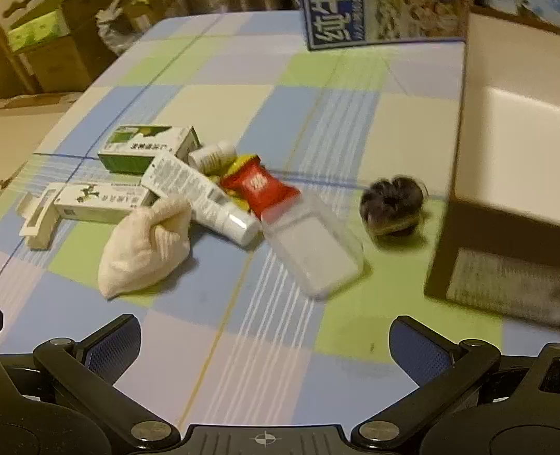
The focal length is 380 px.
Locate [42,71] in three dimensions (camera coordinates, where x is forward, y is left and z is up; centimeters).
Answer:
(117.7, 87.8, 58.4)

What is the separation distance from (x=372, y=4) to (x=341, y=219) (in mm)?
365

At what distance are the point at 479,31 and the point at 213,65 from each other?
40.7 centimetres

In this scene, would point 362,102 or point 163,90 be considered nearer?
point 362,102

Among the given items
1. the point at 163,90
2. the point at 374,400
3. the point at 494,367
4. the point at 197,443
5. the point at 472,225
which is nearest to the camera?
the point at 197,443

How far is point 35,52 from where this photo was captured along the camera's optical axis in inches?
43.45

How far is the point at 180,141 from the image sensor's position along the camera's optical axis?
0.424 m

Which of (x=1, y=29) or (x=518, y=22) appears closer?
(x=518, y=22)

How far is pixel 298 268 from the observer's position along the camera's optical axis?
33.6cm

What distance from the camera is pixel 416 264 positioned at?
321mm

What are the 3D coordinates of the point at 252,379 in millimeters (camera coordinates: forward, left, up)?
(277, 20, -113)

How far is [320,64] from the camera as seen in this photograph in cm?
54.5

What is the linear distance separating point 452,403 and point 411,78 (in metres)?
0.514

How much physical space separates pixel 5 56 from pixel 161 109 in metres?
1.284

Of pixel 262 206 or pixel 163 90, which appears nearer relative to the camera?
pixel 262 206

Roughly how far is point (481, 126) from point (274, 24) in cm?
43.5

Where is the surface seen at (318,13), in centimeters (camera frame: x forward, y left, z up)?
(52.0, -6.0, 31.9)

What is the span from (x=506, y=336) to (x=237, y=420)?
0.217 metres

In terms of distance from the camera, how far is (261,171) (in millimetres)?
383

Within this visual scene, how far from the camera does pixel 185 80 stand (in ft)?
1.878

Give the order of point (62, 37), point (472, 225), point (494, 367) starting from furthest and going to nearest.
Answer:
point (62, 37), point (472, 225), point (494, 367)

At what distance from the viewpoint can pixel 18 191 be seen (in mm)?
472

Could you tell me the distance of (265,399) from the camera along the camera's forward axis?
0.266 metres
